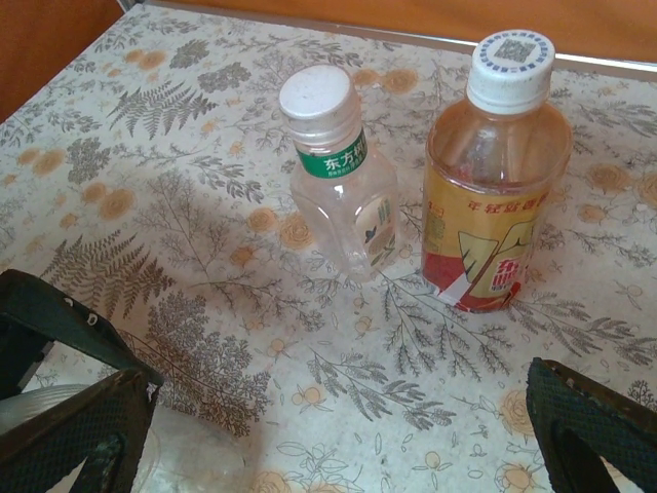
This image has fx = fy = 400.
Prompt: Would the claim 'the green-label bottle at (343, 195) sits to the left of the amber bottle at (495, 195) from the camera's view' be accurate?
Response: Yes.

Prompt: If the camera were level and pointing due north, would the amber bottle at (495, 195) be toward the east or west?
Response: East.

